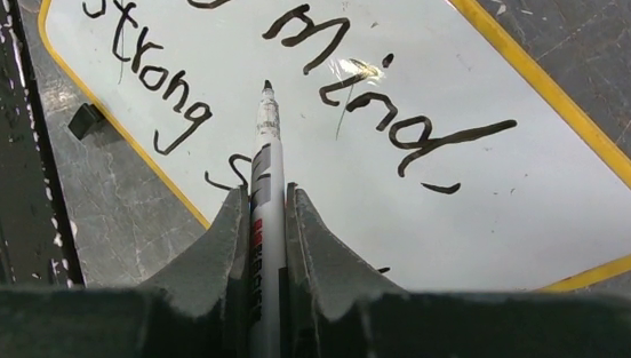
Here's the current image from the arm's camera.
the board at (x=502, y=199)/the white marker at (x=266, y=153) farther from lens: the board
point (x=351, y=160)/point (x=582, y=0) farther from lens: point (x=582, y=0)
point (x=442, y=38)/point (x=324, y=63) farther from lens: point (x=324, y=63)
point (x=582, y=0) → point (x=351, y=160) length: 0.232 m
